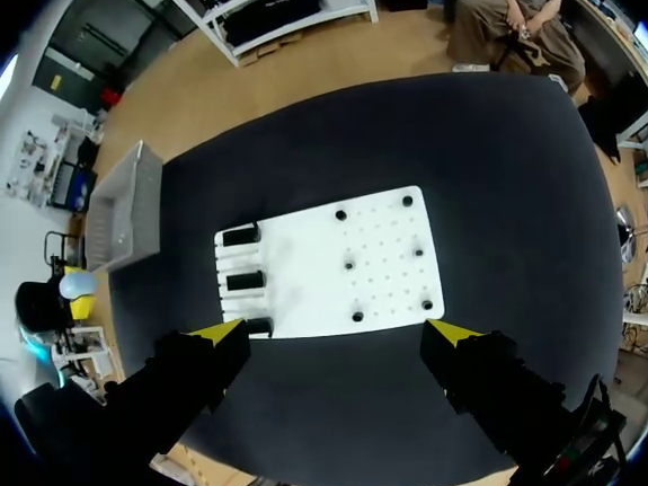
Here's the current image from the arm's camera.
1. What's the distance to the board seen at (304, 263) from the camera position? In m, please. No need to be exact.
About 0.29 meters.
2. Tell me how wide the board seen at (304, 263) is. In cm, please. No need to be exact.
About 16 centimeters.
